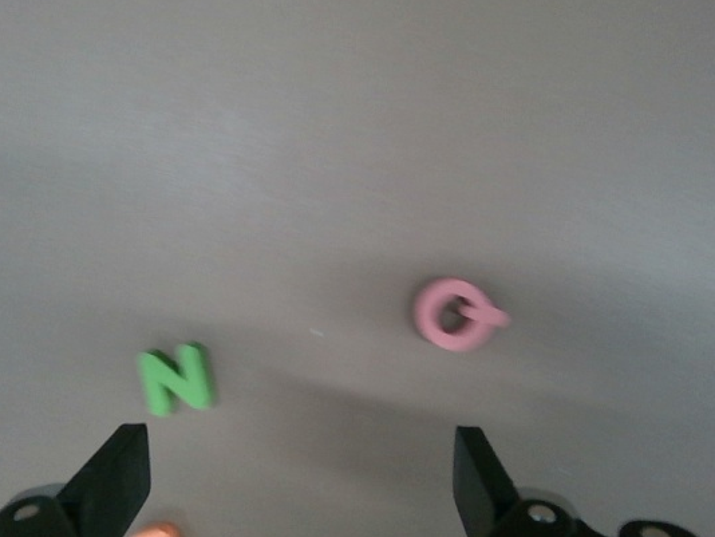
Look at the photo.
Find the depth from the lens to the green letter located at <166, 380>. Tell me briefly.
Maybe 9.9 inches.
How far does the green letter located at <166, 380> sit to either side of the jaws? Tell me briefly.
I'd say 2.8 inches to the left.
